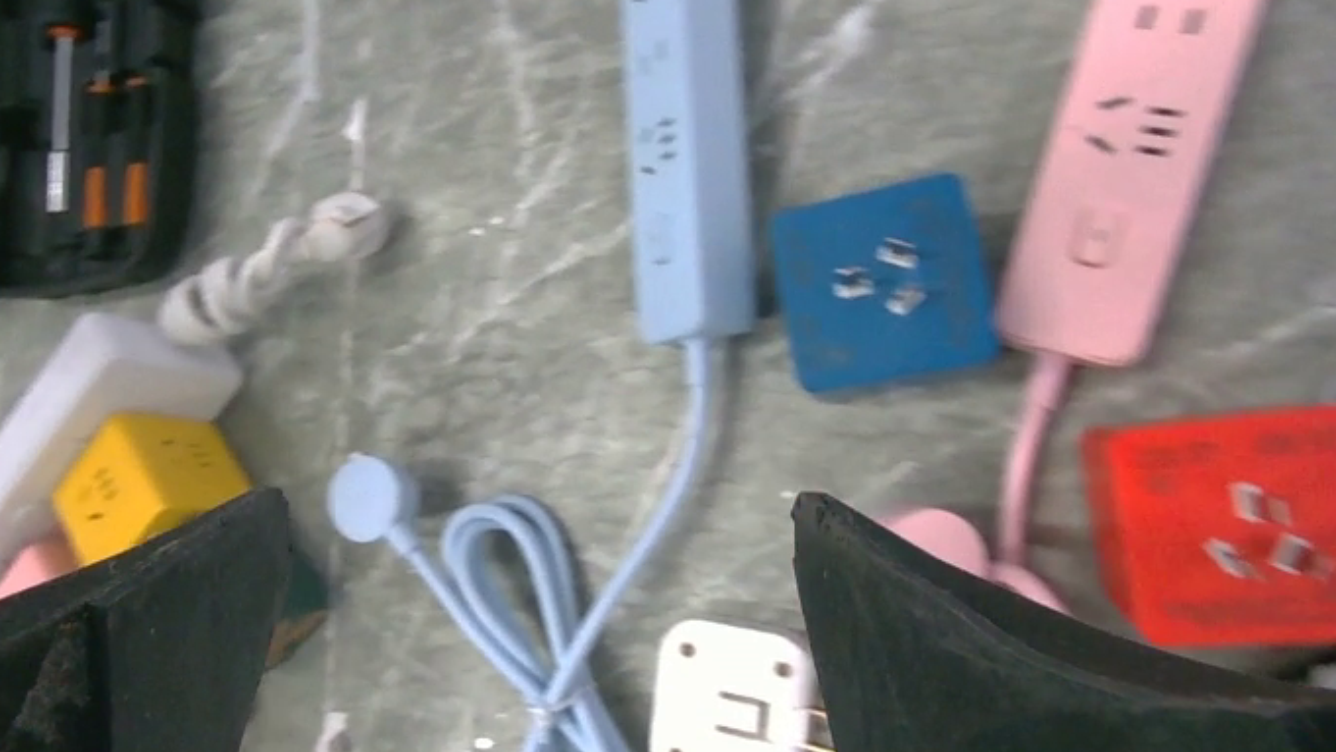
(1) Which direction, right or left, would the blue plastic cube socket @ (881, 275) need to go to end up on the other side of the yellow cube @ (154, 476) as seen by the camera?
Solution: left
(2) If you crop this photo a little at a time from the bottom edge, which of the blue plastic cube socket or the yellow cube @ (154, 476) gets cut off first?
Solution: the yellow cube
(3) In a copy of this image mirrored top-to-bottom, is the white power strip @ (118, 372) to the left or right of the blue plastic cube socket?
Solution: left
